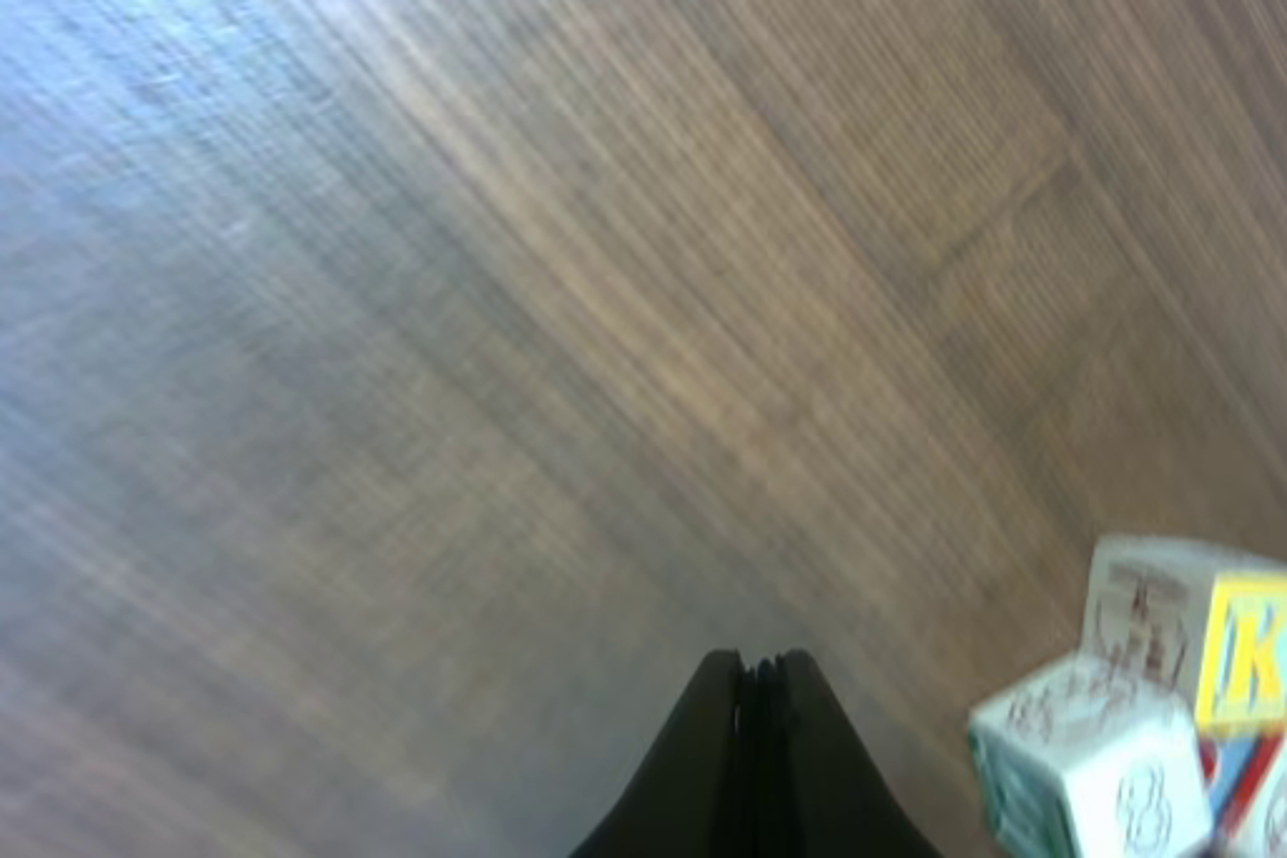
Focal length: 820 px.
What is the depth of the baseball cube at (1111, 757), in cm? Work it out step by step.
True size ~ 4.1 cm
Endpoints: (981, 782), (1195, 741)
Size in the image = sqrt((1195 - 981)**2 + (782 - 741)**2) = 218 px
Distance = focal length * true size / size in the image = 820 * 4.1 / 218 = 15.4 cm
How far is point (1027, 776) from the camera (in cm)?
15.1
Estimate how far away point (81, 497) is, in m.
0.108
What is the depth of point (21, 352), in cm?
10.5
